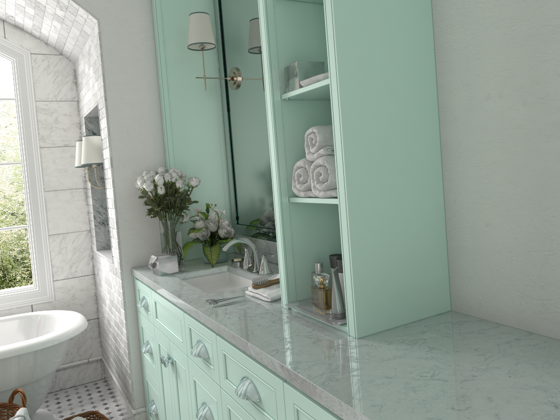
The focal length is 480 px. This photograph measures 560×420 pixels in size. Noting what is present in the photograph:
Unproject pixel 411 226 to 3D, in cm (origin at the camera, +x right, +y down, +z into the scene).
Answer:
(46, 13, 170)

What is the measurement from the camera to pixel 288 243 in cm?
197

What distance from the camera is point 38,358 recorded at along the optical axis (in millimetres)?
3102

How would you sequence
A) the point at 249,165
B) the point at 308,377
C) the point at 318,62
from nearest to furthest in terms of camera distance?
the point at 308,377, the point at 318,62, the point at 249,165

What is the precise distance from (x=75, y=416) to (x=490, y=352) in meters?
2.72

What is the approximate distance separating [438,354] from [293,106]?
1.08 metres

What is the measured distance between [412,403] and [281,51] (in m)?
1.38

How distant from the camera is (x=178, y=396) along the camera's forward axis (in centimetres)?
249

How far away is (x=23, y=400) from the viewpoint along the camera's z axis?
2722 millimetres

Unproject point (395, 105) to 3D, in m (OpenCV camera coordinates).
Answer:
(0.40, -0.29, 1.66)

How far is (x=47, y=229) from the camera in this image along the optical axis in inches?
158

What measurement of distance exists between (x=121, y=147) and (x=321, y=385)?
2.34 metres

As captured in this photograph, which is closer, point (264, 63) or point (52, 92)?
point (264, 63)

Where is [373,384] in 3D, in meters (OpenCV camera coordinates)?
(0.24, 0.50, 1.25)

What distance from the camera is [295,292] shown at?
1982 mm

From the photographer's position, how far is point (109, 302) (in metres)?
3.65

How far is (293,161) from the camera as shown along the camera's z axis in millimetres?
1982

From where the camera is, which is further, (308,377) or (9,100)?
(9,100)

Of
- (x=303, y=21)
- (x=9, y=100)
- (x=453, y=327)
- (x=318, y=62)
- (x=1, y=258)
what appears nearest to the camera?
(x=453, y=327)

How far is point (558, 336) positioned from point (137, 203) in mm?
2518

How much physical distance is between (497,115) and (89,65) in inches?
113

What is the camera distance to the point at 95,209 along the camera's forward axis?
155 inches

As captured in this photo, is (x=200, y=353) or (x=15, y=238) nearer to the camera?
(x=200, y=353)
